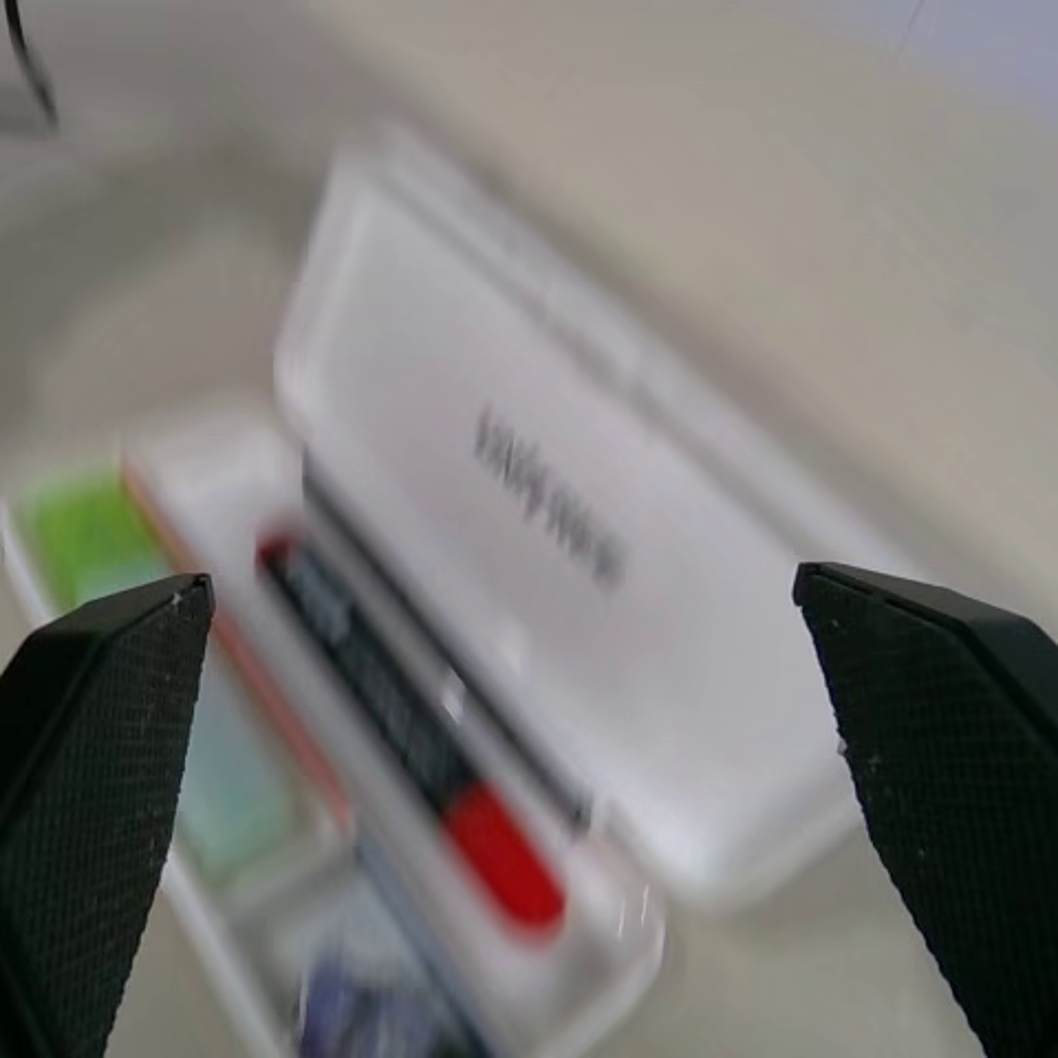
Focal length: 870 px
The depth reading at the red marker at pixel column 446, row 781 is 21.0 cm.
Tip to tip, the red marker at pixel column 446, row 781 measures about 12.5 cm.
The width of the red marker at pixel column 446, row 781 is 1.5 cm.
